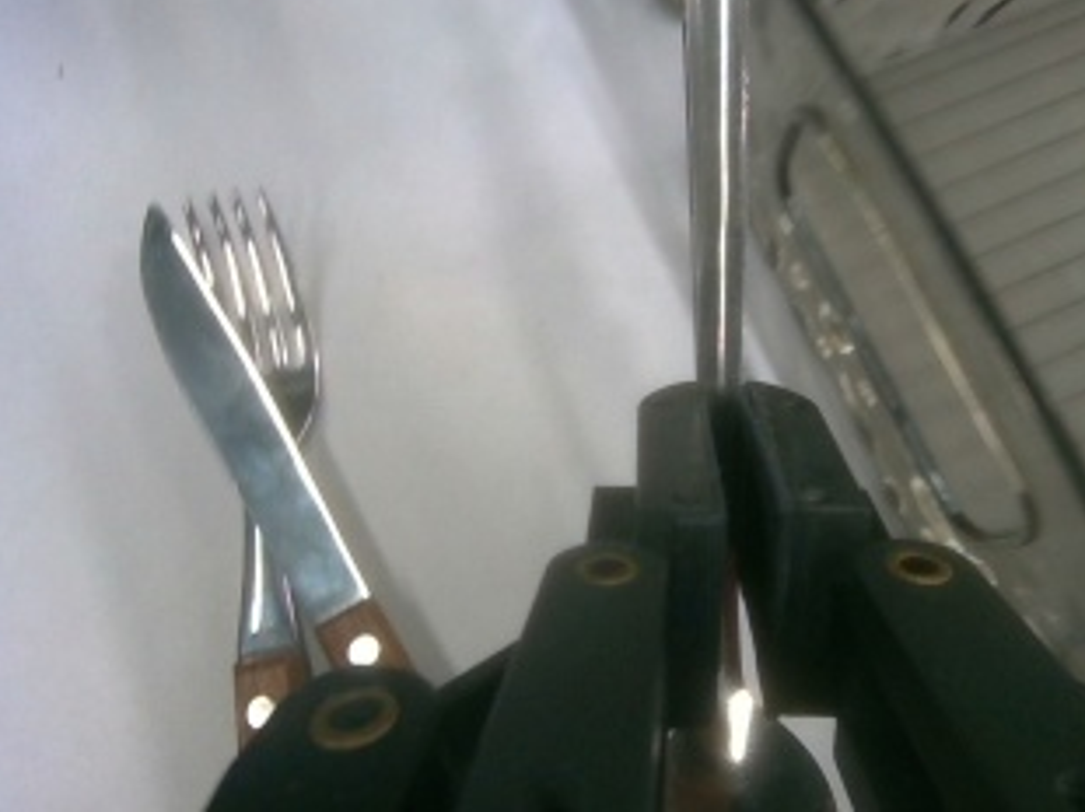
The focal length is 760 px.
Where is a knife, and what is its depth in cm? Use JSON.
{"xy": [208, 355], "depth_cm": 17.4}
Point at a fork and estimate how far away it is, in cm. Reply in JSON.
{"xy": [243, 267], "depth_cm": 18.9}
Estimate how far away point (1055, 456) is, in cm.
10.5
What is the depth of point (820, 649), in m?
0.076
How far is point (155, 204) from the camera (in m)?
0.189
